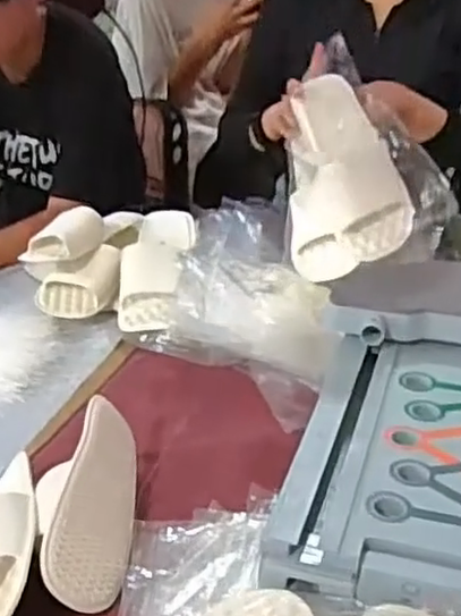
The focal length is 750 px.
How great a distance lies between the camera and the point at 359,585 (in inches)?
23.37

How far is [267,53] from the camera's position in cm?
143.1

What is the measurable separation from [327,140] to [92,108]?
61.8 centimetres

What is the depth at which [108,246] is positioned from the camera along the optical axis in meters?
1.200

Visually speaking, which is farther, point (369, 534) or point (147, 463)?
point (147, 463)

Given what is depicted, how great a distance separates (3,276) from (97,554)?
73.2 cm

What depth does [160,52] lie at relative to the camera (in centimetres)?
218.7

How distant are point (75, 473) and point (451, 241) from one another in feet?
2.596

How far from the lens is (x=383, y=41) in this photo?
135.8 centimetres

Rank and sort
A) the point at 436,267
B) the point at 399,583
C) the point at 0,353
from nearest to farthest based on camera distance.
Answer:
the point at 399,583
the point at 436,267
the point at 0,353

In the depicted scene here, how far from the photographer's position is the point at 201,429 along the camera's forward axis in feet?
2.929

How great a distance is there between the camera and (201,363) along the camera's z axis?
3.430 ft

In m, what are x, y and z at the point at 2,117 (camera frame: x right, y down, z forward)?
(-0.473, -0.386, 1.616)

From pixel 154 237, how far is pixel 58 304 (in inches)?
8.17

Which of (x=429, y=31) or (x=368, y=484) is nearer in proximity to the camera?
(x=368, y=484)

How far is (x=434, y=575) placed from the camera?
1.923 feet

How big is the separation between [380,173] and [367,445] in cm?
52.2

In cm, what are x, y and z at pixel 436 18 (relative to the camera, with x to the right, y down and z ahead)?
(33.5, -46.4, 136.0)

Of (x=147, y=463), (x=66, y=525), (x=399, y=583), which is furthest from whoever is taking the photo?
(x=147, y=463)

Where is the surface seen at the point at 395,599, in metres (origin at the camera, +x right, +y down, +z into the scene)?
(0.132, 0.231, 0.578)

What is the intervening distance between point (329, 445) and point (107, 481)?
8.73 inches

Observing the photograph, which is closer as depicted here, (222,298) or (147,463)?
(147,463)

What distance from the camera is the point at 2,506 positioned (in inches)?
26.47
